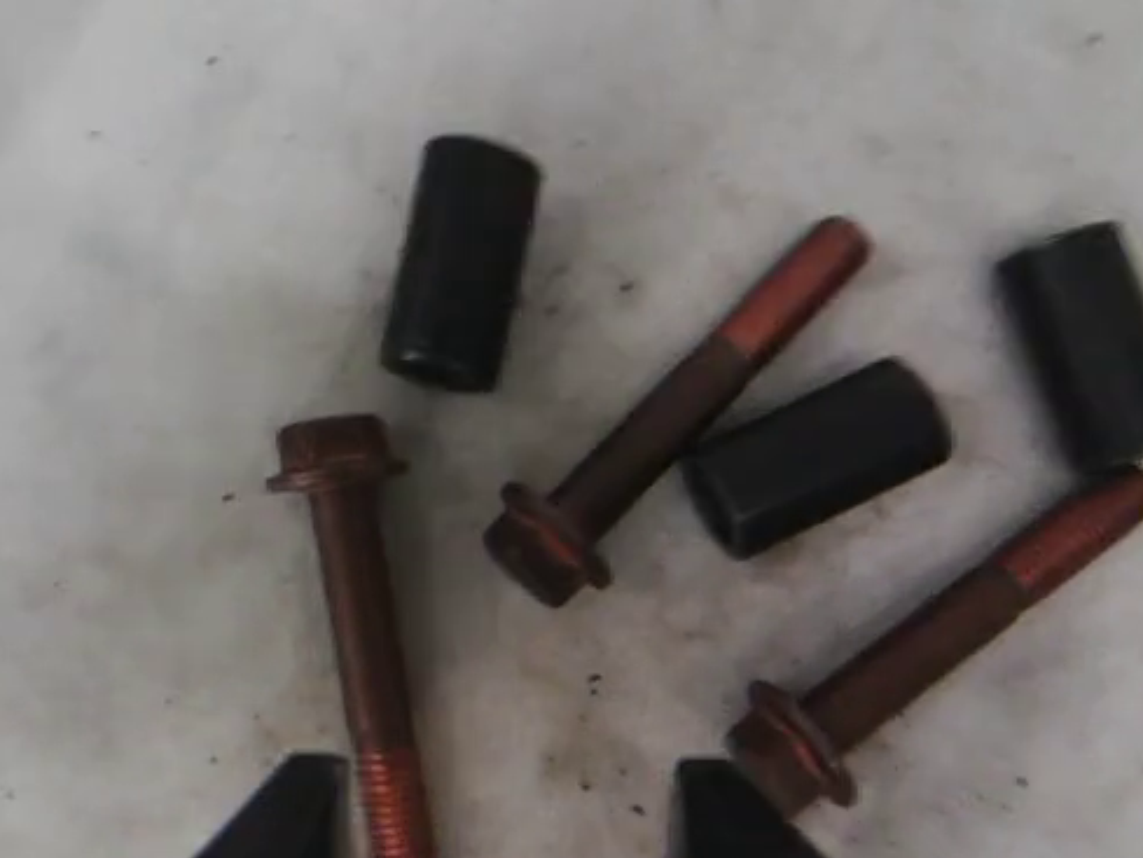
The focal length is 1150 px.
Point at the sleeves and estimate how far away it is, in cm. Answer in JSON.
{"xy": [463, 260], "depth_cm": 16.0}
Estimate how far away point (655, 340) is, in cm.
17.5
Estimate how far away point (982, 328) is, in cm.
17.7
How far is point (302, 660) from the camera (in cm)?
17.0
